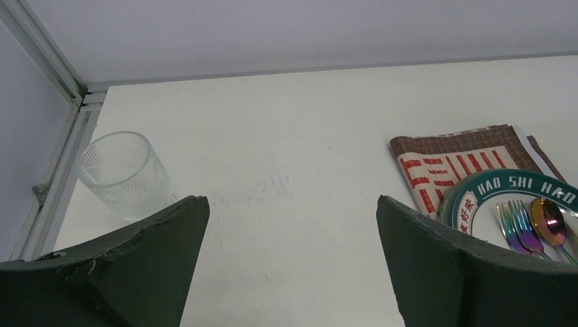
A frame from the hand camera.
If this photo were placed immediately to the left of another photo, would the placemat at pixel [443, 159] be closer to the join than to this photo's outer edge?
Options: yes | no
yes
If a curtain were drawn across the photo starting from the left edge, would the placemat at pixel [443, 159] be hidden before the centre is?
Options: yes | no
no
